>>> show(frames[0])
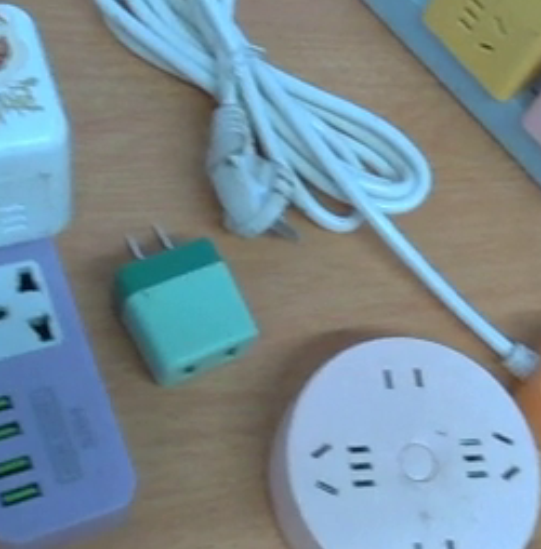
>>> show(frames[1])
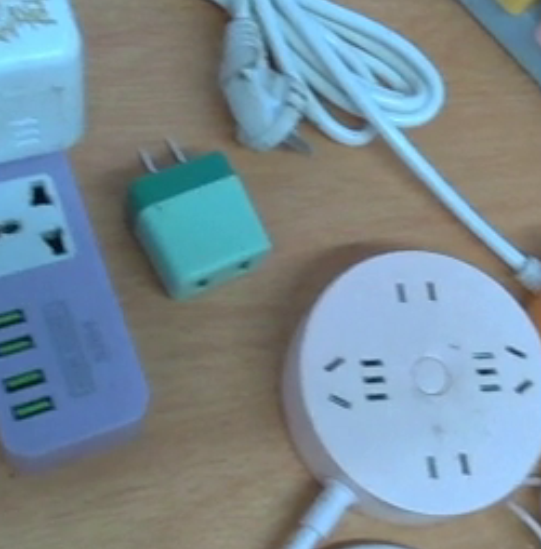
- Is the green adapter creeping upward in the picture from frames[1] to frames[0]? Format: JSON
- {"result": "no"}
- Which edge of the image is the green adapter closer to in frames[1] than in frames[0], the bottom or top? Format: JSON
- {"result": "top"}
